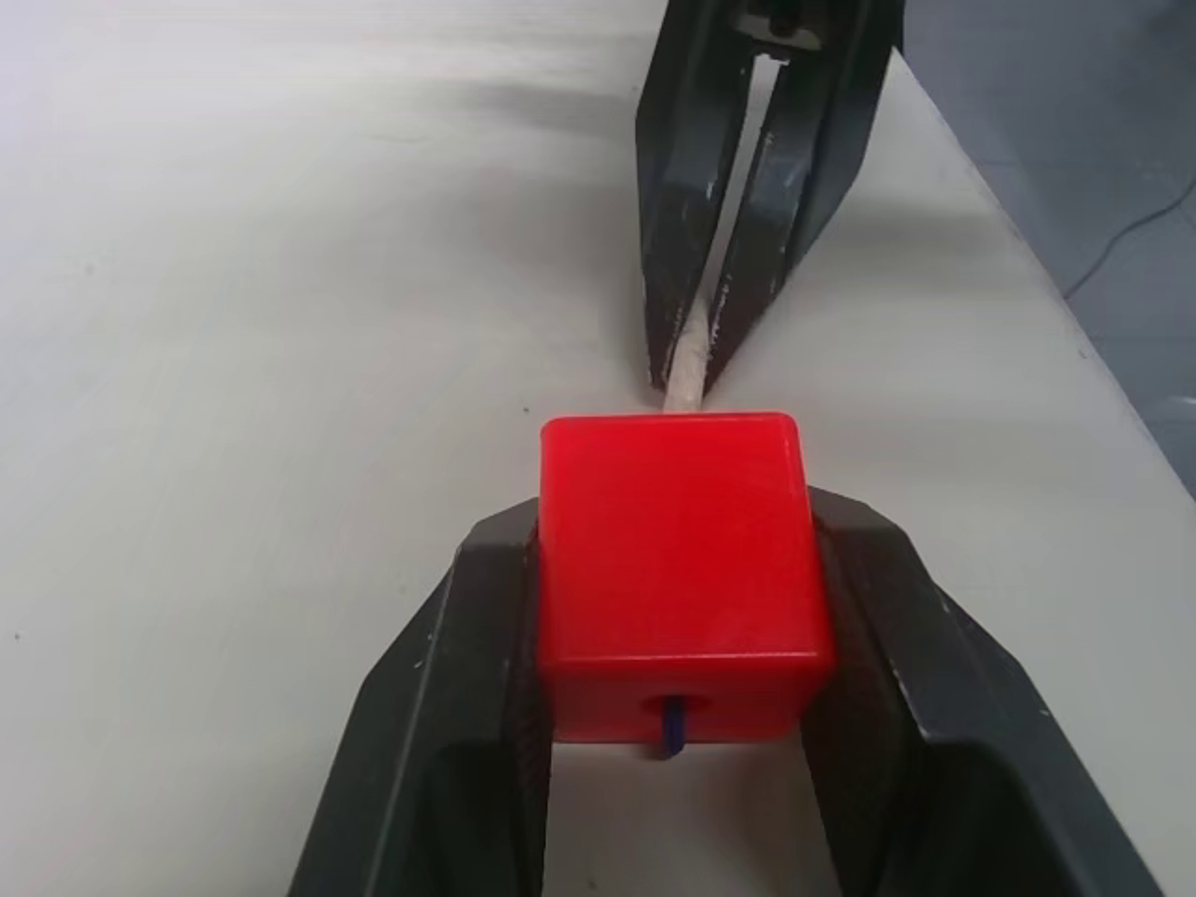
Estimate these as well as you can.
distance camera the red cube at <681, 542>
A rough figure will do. The depth is 3 in.
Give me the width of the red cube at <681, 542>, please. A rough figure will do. Close to 1 in.
